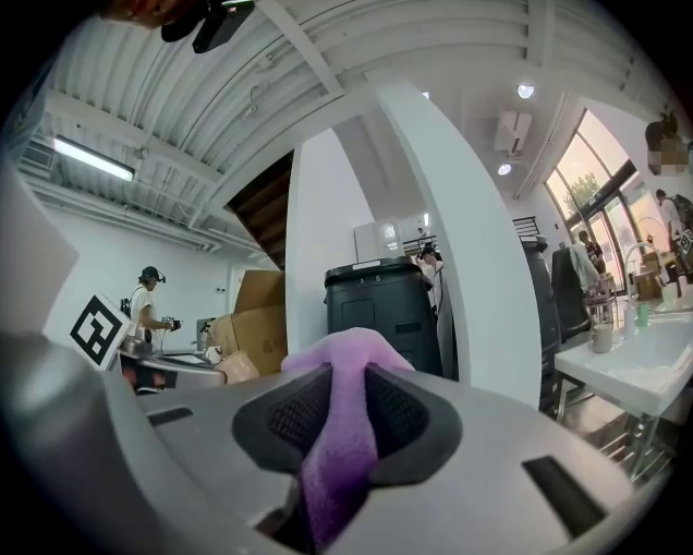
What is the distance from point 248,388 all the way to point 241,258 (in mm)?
3990

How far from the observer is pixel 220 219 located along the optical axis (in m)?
2.169

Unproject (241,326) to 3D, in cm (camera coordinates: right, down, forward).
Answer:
(-56.9, 26.1, 78.2)

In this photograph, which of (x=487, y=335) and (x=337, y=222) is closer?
(x=487, y=335)

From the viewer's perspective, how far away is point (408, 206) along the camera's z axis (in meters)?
5.656

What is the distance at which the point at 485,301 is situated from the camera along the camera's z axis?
339 mm

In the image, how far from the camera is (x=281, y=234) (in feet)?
7.618

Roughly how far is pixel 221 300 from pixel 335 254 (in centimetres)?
280.4

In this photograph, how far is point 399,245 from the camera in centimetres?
171.1

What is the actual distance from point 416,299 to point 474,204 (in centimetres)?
45.4

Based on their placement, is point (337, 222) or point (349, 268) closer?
point (349, 268)

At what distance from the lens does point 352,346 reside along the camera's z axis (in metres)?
0.104

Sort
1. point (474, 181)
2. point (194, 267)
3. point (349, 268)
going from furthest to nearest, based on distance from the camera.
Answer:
point (194, 267), point (349, 268), point (474, 181)

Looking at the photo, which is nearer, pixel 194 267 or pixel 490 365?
pixel 490 365

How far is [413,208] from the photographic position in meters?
5.646

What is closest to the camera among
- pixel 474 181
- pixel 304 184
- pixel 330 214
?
pixel 474 181

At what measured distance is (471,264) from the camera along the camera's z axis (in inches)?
14.59

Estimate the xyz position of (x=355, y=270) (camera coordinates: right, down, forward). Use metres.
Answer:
(0.042, -0.030, 0.749)

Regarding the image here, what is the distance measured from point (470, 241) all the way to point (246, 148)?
6.817ft

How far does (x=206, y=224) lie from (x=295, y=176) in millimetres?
2098

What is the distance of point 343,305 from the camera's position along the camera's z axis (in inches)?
31.11

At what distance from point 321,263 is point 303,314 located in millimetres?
433

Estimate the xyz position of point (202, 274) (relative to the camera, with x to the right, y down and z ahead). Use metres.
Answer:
(-2.727, -0.083, 2.538)
